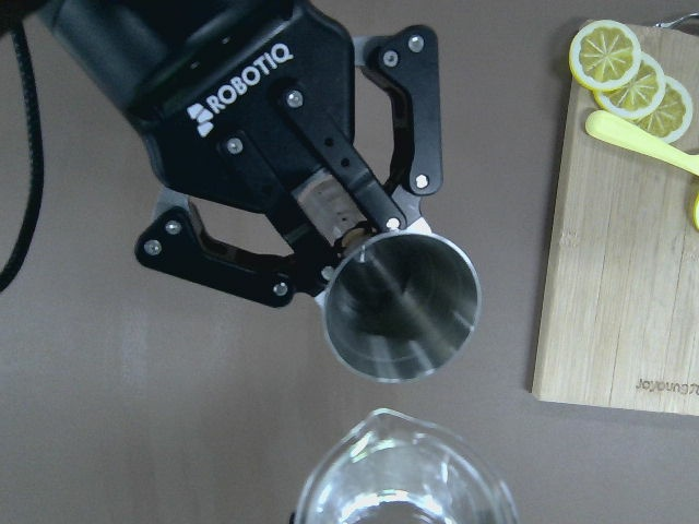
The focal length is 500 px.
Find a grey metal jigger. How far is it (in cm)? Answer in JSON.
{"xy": [401, 300], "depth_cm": 18.4}
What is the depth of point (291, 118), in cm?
17.5
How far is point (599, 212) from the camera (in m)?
0.432
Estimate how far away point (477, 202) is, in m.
0.447
